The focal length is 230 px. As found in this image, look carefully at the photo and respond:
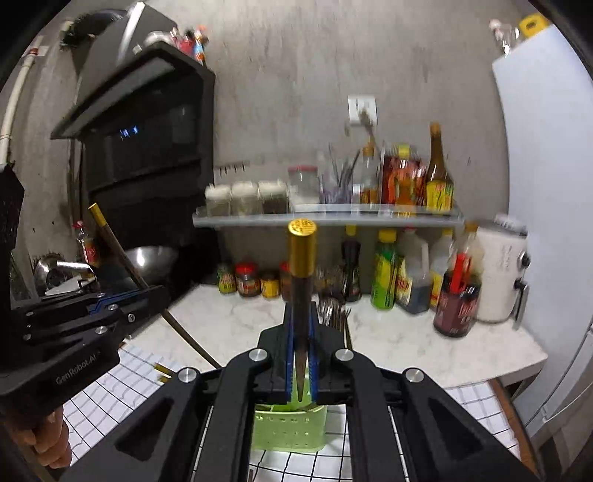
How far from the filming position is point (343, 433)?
0.927ft

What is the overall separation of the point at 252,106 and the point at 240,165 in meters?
0.22

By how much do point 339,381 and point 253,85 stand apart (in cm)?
85.2

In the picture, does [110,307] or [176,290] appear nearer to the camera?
[110,307]

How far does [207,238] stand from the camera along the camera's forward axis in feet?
2.62

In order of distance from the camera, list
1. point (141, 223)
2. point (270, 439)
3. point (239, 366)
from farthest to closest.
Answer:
point (141, 223)
point (270, 439)
point (239, 366)

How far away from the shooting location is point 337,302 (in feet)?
2.20

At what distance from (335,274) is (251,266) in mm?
284

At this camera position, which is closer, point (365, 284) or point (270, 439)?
point (270, 439)

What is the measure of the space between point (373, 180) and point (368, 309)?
15.15 inches

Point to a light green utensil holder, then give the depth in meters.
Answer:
(289,426), 0.232 meters

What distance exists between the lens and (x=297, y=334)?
0.10 meters

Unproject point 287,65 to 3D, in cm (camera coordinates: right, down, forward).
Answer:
(-4.1, -63.8, 58.0)

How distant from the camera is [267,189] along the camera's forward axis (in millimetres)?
628

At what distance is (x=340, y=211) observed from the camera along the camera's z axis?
23.28 inches

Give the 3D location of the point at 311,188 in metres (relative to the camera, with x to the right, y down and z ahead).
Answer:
(0.033, -0.179, 0.614)

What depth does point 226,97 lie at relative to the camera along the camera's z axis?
0.65 meters

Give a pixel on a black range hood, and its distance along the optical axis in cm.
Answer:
(141, 122), 65.6 cm

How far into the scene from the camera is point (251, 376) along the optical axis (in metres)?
0.07
